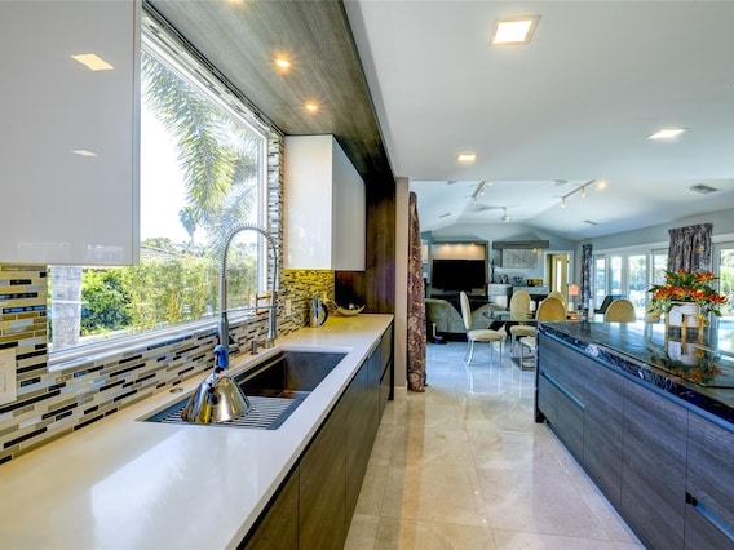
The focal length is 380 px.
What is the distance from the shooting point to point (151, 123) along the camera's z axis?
1.46m

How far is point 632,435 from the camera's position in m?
1.82

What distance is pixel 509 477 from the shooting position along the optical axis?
2421mm

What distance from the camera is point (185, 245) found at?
1.66 metres

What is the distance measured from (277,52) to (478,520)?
246 cm

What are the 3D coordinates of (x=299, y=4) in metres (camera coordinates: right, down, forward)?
(-0.23, -0.91, 1.27)

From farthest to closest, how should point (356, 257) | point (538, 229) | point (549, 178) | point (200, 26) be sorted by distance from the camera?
point (538, 229), point (549, 178), point (356, 257), point (200, 26)

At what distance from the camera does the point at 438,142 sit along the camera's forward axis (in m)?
2.98

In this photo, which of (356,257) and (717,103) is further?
(356,257)

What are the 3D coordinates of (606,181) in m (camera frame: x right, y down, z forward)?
(3.67, -1.43, 5.70)

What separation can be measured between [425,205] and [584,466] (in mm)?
5439

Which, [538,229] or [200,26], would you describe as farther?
[538,229]

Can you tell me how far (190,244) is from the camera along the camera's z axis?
169cm

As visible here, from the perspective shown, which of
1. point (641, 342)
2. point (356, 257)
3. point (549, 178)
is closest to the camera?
point (641, 342)

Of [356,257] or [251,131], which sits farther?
[356,257]

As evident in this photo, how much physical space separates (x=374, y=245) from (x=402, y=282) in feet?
1.59

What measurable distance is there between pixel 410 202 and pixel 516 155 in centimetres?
121

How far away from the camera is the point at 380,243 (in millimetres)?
3916

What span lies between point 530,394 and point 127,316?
13.0 feet

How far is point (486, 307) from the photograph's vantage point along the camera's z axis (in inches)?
276

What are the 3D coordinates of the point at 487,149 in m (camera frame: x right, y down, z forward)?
(1.01, -1.05, 3.13)

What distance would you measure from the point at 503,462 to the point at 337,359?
148 cm

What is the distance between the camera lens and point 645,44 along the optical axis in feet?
5.51
